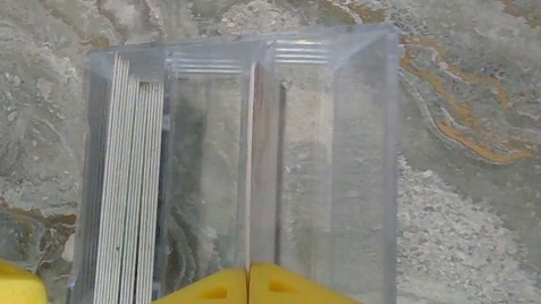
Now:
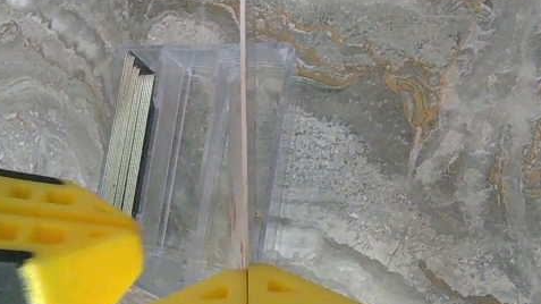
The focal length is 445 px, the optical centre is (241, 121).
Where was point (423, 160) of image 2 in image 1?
out of view
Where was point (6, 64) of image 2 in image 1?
out of view
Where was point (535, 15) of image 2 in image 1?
out of view
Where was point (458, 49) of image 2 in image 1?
out of view
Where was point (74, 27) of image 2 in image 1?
out of view
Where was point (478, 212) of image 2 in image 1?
out of view
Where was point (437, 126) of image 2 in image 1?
out of view
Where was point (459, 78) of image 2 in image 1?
out of view
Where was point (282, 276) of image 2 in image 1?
on the gripper
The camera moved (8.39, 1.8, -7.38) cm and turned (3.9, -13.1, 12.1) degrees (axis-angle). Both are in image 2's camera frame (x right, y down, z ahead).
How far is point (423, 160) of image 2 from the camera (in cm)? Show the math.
Same point in image 1: out of view, so can't triangulate
Estimated depth ≈ 18.8 cm
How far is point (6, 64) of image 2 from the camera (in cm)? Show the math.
Same point in image 1: out of view, so can't triangulate
Estimated depth ≈ 32.5 cm
